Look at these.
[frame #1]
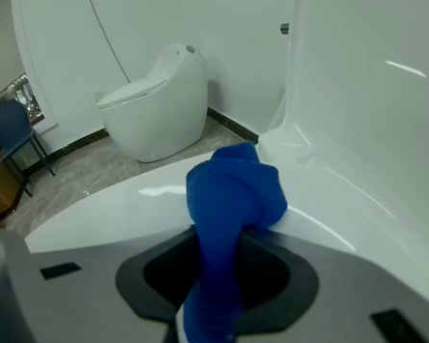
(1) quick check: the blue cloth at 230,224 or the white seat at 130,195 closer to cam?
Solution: the blue cloth
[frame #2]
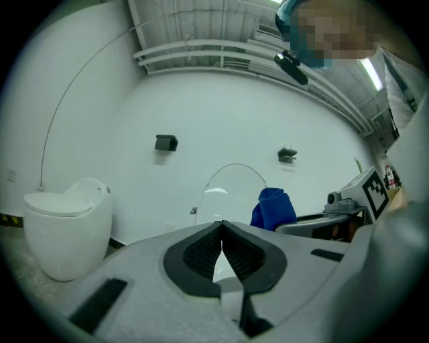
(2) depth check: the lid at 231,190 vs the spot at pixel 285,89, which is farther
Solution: the spot at pixel 285,89
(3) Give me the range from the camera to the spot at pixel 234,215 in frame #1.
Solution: 9.5 cm
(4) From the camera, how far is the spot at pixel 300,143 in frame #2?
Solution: 95.5 cm
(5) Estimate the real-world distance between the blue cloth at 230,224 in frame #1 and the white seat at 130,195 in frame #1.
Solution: 10.2 cm
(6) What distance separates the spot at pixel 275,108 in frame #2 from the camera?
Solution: 108.3 cm
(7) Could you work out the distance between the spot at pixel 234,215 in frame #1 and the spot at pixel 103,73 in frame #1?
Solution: 159.8 cm
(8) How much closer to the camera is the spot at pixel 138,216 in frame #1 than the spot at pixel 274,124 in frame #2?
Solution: 87.4 cm
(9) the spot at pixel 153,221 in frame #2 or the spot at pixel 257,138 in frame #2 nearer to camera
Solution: the spot at pixel 153,221 in frame #2
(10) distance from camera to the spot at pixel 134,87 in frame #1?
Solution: 64.3 cm
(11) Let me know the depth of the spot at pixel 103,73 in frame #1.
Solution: 95.0 cm
